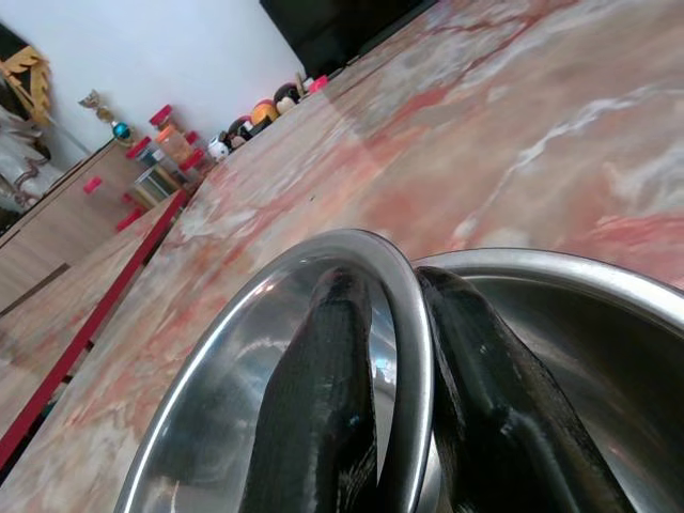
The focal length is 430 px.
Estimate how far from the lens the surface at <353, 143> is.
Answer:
~45.4 cm
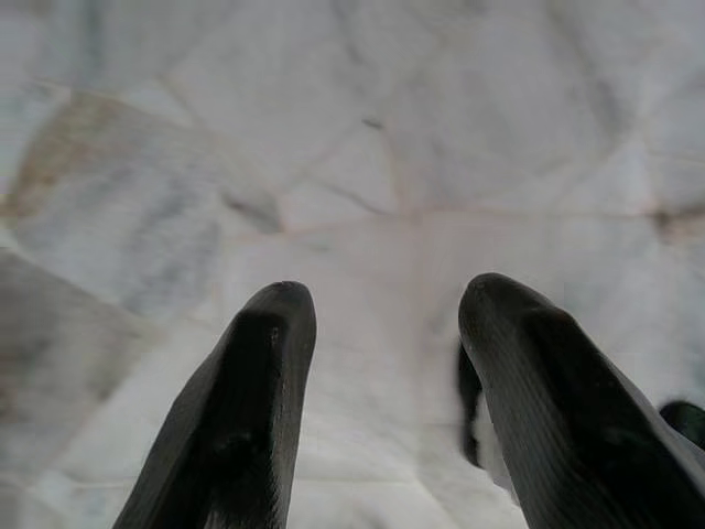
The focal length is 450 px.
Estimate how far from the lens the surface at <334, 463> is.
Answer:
~68.5 cm
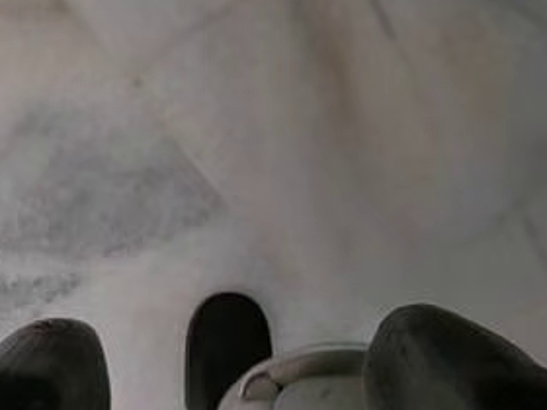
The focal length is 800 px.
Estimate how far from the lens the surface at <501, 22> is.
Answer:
~74.0 cm
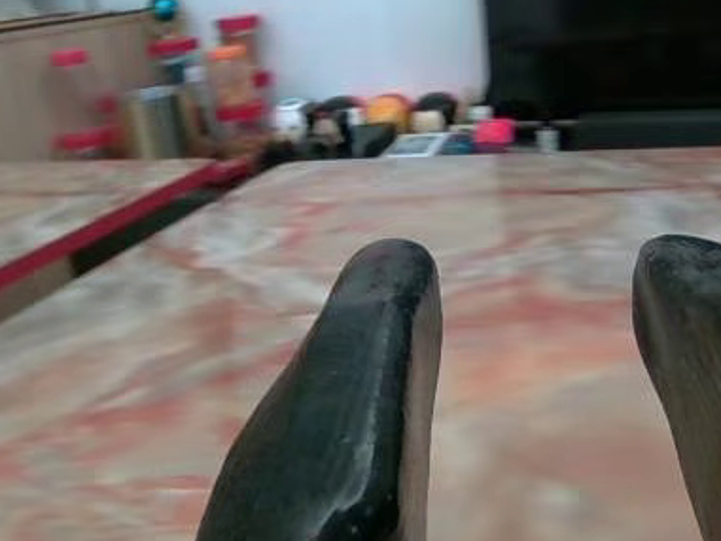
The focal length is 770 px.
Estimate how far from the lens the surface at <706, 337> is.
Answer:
~7.3 cm
